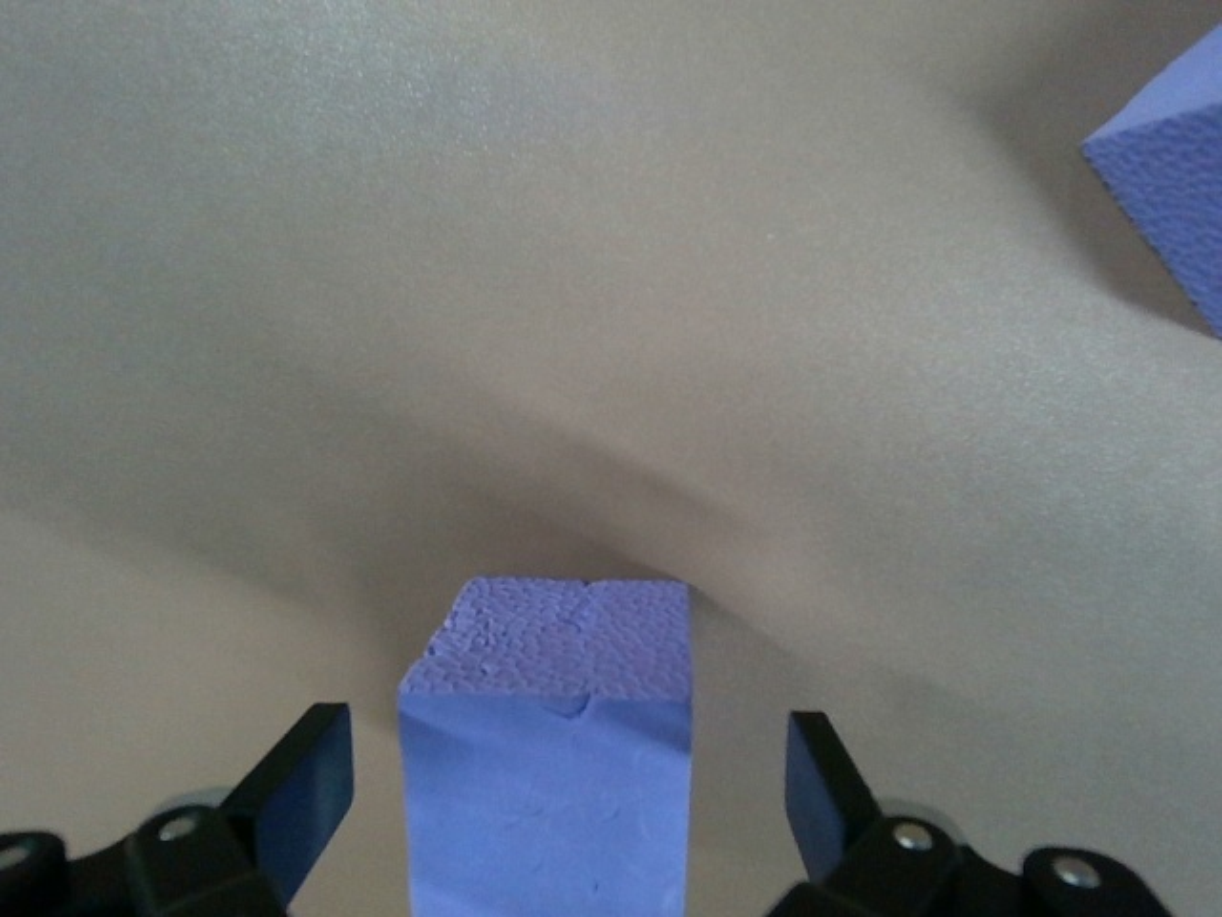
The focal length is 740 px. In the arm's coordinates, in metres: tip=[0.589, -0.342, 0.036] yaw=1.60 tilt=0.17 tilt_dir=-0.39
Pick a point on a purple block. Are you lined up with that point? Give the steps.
Purple block: pixel (548, 767)
Where the gripper would land: (570, 746)
Offset right in the image ≈ -0.002 m
Offset up in the image ≈ 0.005 m, after correcting for the viewing angle (in raw pixels, the point is below the landing spot)
Image right, in the arm's axes = (cos(yaw), sin(yaw)) = (cos(1.60), sin(1.60)) = (-0.029, 1.000)
Image up, in the arm's axes = (-sin(yaw), cos(yaw)) = (-1.000, -0.029)
Move = offset right × image right + offset up × image up = -0.002 × (-0.029, 1.000) + 0.005 × (-1.000, -0.029) = (-0.005, -0.002) m
Target = tip + move = (0.589, -0.342) + (-0.005, -0.002) = (0.584, -0.344) m
Length of the move = √((-0.005)² + (-0.002)²) = 0.005 m
Lined up (within 0.02 m)? 0.005 < 0.02, so yes
